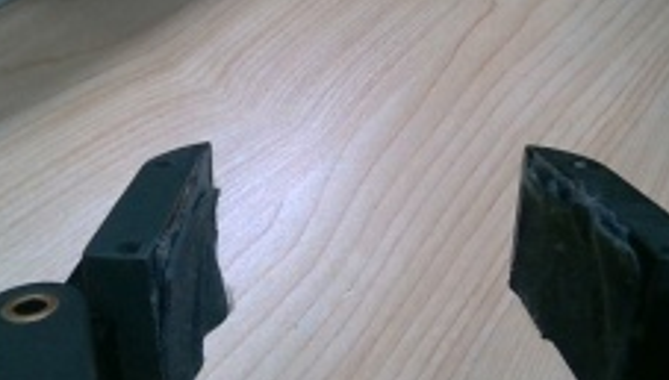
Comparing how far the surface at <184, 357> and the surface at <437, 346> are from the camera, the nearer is the surface at <184, 357>.
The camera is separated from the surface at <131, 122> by 20.7 cm.
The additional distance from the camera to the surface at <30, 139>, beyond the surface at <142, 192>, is 10.7 cm.
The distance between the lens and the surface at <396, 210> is 22.2 cm.
